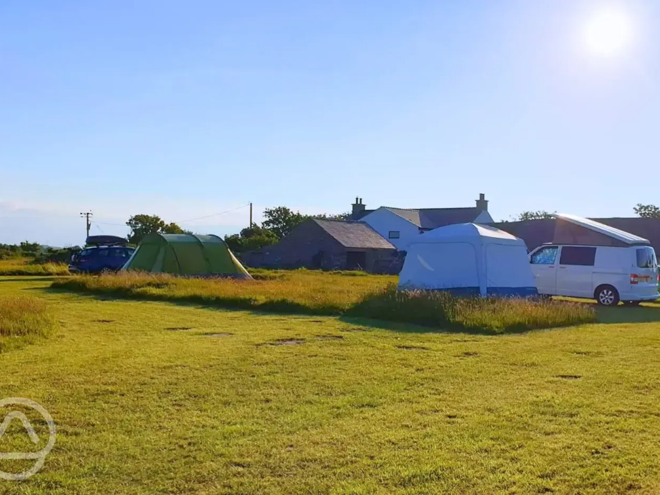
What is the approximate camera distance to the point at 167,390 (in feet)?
19.6

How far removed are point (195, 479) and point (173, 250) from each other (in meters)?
19.0

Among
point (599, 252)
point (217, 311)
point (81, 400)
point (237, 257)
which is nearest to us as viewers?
point (81, 400)

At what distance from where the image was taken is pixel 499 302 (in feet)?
41.9

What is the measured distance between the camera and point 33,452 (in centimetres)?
429

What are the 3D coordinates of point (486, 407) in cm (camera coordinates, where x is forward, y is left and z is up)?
(554, -137, -141)

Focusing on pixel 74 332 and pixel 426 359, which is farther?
pixel 74 332

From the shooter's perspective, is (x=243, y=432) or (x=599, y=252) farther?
(x=599, y=252)

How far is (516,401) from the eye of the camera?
5.79 metres

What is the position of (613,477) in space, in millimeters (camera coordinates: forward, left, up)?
(3980, -1780, -1445)

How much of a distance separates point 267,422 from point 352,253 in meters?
38.4

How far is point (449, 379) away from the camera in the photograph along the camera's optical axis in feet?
22.1

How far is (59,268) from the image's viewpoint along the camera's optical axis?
2838 cm

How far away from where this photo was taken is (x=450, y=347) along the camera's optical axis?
886 centimetres

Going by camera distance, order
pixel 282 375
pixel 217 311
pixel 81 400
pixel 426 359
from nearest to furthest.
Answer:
pixel 81 400
pixel 282 375
pixel 426 359
pixel 217 311

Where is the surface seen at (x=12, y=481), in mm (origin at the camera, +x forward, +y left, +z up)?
(3841, 1939, -1429)

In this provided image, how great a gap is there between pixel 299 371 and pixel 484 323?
505cm

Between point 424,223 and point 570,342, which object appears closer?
point 570,342

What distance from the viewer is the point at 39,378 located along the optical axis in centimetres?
634

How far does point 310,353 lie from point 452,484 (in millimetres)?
4376

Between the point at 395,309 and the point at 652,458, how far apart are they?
8119mm

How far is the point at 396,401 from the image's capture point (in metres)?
5.77

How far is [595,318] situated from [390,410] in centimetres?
886
